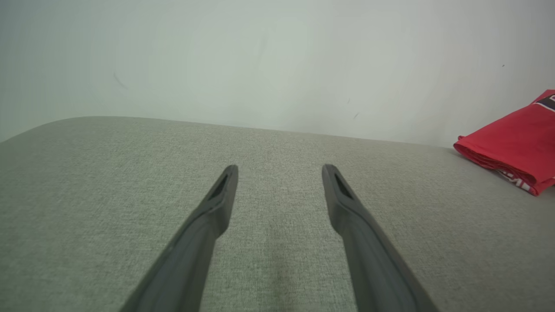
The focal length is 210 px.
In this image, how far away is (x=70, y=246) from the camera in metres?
0.137

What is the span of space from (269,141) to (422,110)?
47.6cm

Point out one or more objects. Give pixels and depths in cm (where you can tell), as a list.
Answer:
- pale wall (278, 56): 45.6 cm
- garment (515, 147)

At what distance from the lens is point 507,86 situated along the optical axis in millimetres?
544

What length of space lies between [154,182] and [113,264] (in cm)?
8.1

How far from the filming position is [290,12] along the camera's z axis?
42.0 centimetres

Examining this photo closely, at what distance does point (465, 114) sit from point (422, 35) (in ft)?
0.907

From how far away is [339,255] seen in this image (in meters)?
0.157

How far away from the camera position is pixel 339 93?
509 mm

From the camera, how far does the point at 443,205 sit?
0.744 ft

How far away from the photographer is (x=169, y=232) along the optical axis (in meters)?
0.156

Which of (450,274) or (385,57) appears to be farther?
(385,57)

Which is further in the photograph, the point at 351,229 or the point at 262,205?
the point at 262,205

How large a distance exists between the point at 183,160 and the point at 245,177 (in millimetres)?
76

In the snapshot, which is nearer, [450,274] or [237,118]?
[450,274]

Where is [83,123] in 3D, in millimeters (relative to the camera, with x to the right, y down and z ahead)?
(-285, -40, 303)

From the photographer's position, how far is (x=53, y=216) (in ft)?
0.508

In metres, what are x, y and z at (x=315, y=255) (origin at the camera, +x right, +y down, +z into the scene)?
(0.029, 0.077, 0.155)
